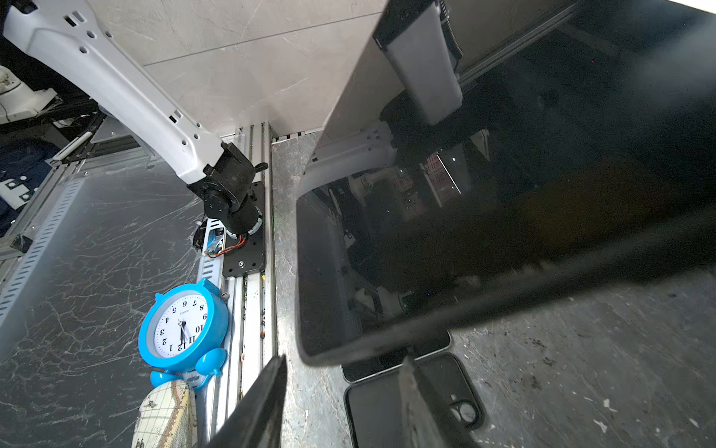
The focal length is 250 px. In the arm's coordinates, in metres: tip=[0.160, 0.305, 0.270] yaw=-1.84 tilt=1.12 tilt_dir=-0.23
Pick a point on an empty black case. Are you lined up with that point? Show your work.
Empty black case: pixel (383, 411)
Where the gripper would land if it went straight down: (358, 409)
Error right in the picture: about 0.030 m
Error up in the picture: about -0.002 m
Picture right, in the arm's axes = (cos(yaw), sin(yaw)) = (cos(-1.84), sin(-1.84)) = (-0.266, -0.964)
Picture up, in the arm's axes = (-sin(yaw), cos(yaw)) = (0.964, -0.266)
Move = error right * picture right + error up * picture up = 0.030 * (-0.266, -0.964) + (-0.002) * (0.964, -0.266) = (-0.010, -0.028) m
Target = tip + move = (0.160, 0.305) + (-0.010, -0.028) = (0.150, 0.277) m
Distance to move = sqrt((-0.010)^2 + (-0.028)^2) = 0.030 m
Lined up (within 0.02 m)? 0.030 >= 0.02, so no
